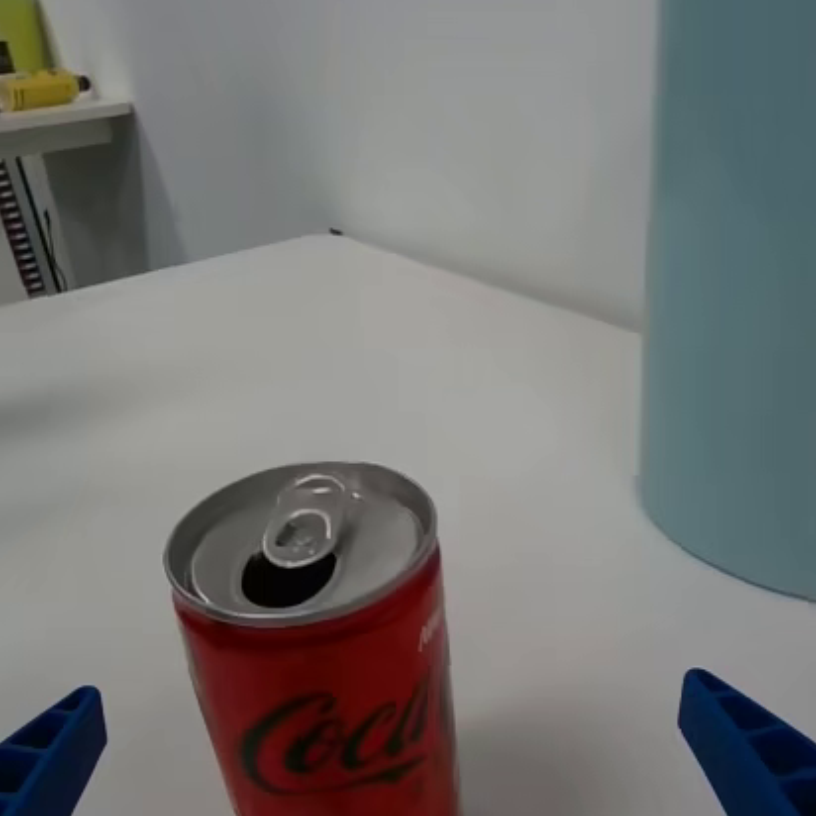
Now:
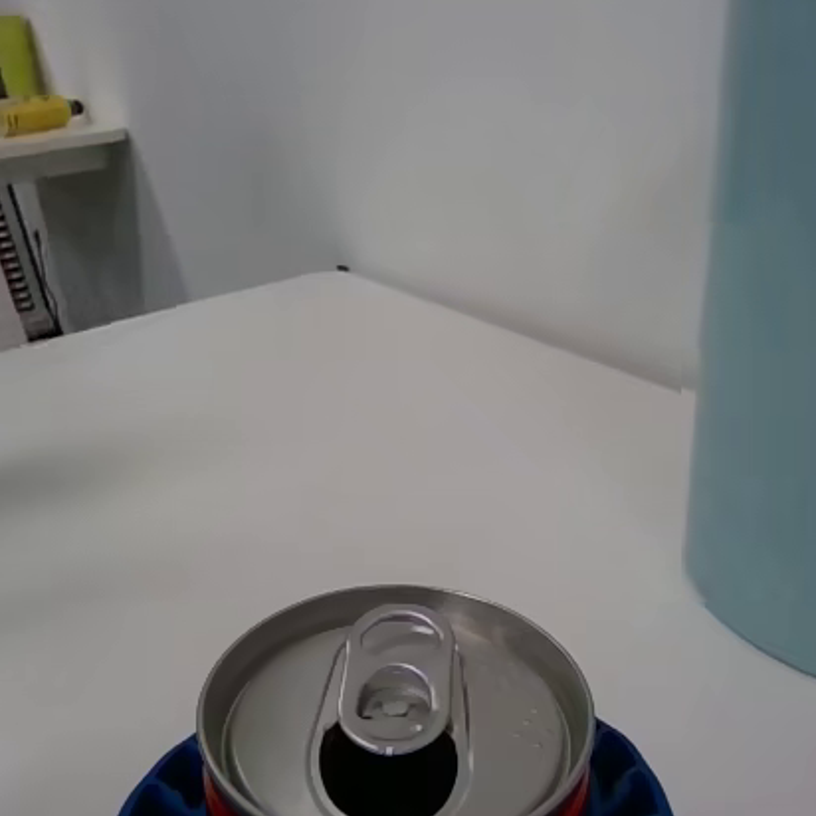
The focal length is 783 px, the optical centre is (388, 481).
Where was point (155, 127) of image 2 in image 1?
[158, 99]
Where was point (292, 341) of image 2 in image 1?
[280, 297]
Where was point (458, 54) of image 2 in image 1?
[443, 10]
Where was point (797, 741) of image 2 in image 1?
[725, 639]
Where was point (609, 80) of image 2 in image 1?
[584, 28]
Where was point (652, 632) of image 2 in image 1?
[599, 547]
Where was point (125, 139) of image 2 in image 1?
[130, 113]
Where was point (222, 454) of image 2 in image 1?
[203, 396]
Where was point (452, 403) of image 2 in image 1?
[429, 349]
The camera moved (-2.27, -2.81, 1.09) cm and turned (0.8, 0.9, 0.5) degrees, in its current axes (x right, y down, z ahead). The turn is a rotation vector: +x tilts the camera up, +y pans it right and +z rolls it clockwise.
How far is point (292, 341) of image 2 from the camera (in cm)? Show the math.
In image 1: (280, 297)
Lens distortion: small
Corrected for the turn = (280, 297) rotated by (-0.8, -0.9, -0.5) degrees = (266, 309)
Disparity in y = 309 - 341 = -32 px
Pixels from centre = 309 - 481 = -172 px
Depth = (focal length * move down - pixels from centre * move ahead) / disparity = (783 * (-2.81) - (-172) * 1.09) / (-32) = (-2200.23 - (-187.48)) / (-32) = -2012.75 / (-32) = 62.9 cm
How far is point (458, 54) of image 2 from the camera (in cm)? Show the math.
In image 1: (443, 10)
Lens distortion: small
Corrected for the turn = (443, 10) rotated by (-0.8, -0.9, -0.5) degrees = (426, 25)
Disparity in x = 426 - 458 = -32 px
Pixels from centre = 426 - 388 = 38 px
Depth = (focal length * move right - pixels from centre * move ahead) / disparity = (783 * (-2.27) - 38 * 1.09) / (-32) = (-1777.41 - 41.42) / (-32) = -1818.83 / (-32) = 56.8 cm
